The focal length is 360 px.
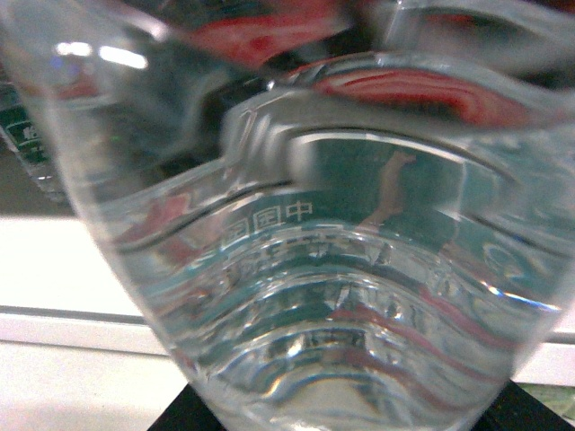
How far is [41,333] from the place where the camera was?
298 mm

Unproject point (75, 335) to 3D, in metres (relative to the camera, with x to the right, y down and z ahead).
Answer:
(-0.180, 0.092, 0.294)

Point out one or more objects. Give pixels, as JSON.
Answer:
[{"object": "water", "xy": [305, 270]}]

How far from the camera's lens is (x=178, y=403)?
0.064 meters

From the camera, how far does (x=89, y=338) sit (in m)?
0.291

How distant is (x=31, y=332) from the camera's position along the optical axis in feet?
0.983

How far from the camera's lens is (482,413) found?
62 millimetres

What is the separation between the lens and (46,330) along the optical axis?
0.972 ft

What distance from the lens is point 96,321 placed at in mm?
287

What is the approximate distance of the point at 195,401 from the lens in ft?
0.211
